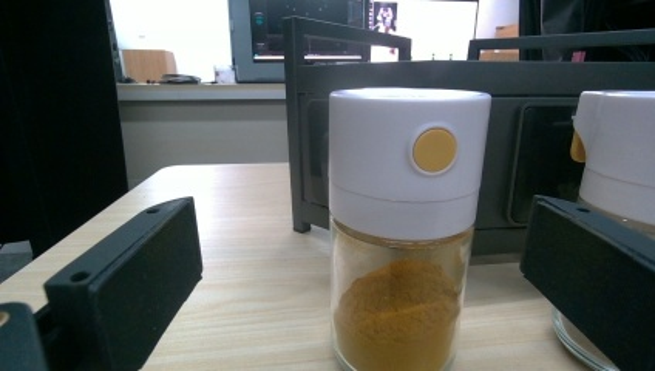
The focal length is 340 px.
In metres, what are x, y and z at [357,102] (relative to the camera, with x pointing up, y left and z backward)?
(0.031, -0.011, -0.125)

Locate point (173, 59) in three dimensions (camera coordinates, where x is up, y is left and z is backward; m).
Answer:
(1.312, 1.589, -3.457)

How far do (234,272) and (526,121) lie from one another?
0.243m

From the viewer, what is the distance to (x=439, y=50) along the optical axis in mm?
1871

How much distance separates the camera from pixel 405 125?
0.120m

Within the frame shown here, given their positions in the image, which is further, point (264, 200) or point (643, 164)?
point (264, 200)

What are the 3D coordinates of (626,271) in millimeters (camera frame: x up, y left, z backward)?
(-17, -59, -66)

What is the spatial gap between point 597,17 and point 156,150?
1920 millimetres

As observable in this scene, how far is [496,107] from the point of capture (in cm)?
23.3

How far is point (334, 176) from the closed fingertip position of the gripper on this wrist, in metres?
0.034

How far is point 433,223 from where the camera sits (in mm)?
132

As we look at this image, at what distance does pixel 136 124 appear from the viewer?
4.917 feet

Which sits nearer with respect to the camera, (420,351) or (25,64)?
(420,351)

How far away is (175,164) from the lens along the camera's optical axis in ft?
5.243

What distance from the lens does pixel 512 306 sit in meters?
0.225

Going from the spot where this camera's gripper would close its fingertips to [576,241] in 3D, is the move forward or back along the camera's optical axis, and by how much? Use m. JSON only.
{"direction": "back", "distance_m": 0.037}

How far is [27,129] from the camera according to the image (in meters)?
1.162

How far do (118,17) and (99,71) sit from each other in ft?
9.295

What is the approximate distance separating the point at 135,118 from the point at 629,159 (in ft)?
5.544

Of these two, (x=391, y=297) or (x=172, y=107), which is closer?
(x=391, y=297)

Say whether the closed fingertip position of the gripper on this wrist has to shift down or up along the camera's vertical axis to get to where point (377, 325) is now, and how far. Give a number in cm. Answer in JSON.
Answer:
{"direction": "down", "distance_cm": 5.5}

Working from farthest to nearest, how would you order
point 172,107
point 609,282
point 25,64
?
point 172,107 → point 25,64 → point 609,282

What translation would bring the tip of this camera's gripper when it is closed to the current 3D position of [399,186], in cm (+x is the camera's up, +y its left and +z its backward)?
(0.7, -1.8, -1.4)

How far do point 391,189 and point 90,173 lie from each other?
143.1 cm

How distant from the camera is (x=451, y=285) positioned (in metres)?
0.148

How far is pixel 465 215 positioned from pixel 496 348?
0.101 metres

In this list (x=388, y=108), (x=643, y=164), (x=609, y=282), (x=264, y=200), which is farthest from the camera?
(x=264, y=200)
